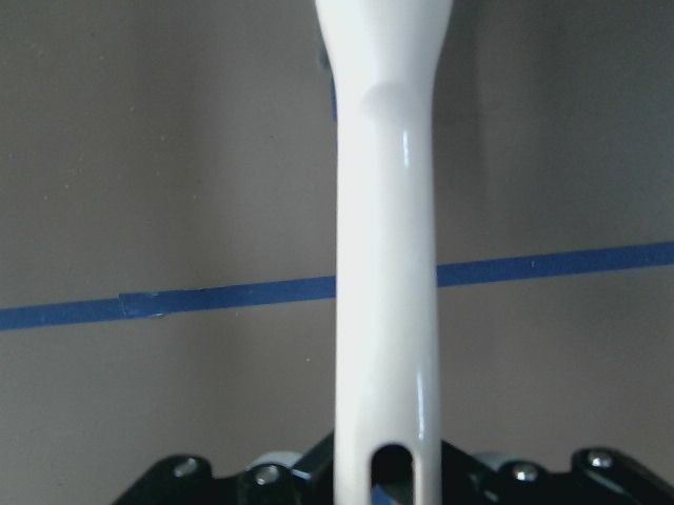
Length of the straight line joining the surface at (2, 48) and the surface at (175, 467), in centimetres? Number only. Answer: 16.7
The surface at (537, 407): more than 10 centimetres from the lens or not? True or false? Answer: true
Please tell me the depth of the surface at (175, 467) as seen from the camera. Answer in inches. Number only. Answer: 4.1
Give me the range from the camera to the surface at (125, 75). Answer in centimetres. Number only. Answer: 18.1
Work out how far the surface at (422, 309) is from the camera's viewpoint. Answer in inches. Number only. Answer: 5.2
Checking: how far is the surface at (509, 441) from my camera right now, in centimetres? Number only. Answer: 22.4
